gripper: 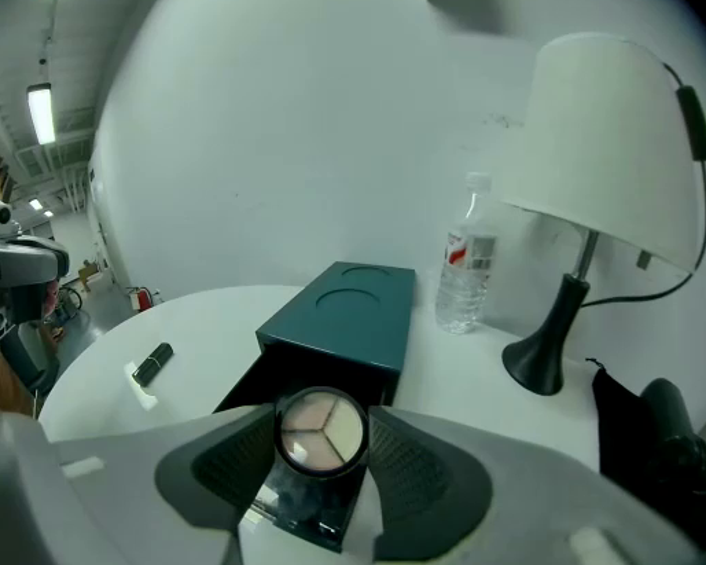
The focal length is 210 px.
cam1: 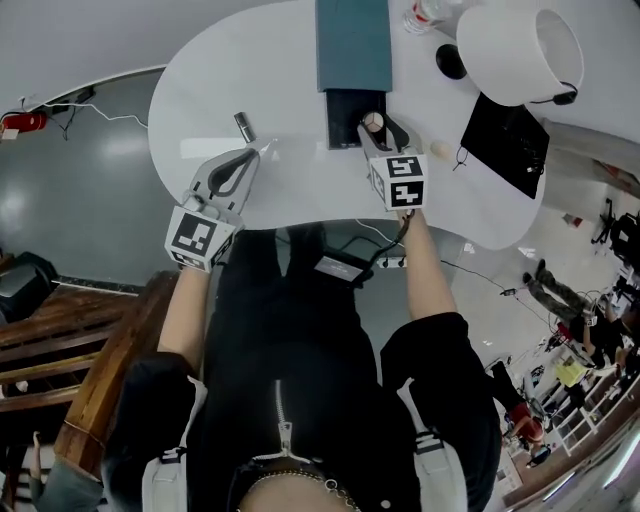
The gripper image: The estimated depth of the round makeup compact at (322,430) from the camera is 97 mm.
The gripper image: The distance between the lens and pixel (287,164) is 383 mm.
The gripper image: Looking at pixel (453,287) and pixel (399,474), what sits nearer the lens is pixel (399,474).
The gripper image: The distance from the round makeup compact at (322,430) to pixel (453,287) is 260 mm.
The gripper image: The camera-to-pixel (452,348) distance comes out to 280 mm.
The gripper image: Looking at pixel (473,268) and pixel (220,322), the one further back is pixel (220,322).
